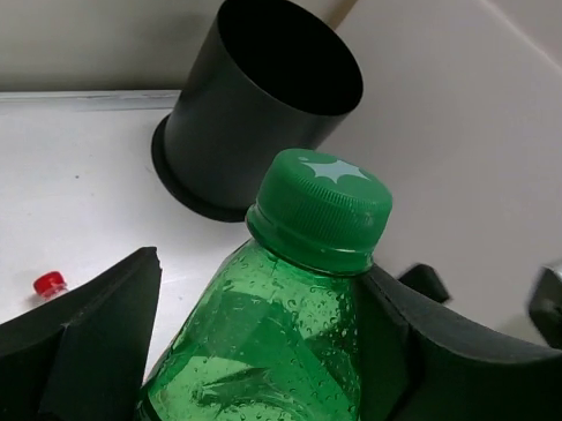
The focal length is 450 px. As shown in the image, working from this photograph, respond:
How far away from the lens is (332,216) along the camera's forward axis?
0.346 ft

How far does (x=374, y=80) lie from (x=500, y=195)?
28.9 cm

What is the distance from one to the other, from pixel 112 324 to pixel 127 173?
1.950 ft

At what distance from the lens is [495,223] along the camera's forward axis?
679 mm

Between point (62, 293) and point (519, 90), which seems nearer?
point (62, 293)

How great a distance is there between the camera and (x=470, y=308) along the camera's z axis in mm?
719

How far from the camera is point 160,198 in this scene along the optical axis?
26.35 inches

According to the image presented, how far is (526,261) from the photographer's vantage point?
0.654 meters

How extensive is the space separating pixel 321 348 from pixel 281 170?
0.149 ft

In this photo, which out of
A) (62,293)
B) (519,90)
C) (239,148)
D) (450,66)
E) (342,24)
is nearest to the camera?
(62,293)

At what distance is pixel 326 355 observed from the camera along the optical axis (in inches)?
4.41

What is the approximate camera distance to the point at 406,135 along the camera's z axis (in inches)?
30.07

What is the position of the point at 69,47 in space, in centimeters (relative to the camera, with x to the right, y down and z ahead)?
(-31.2, -24.0, 65.1)

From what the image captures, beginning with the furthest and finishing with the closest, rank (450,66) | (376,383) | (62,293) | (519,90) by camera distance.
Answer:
(450,66), (519,90), (62,293), (376,383)

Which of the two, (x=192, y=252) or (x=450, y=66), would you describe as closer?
(x=192, y=252)

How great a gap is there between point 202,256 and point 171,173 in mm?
136

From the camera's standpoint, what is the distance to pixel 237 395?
0.349ft

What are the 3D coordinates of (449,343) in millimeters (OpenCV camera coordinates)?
(27, 21, 72)

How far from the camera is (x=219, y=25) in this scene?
563 millimetres

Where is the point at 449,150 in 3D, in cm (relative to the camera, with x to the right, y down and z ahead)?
(26.4, -9.4, 71.6)

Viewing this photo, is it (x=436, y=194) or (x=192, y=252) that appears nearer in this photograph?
(x=192, y=252)

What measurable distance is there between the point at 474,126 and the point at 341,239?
652 mm

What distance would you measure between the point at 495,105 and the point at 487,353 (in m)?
0.681
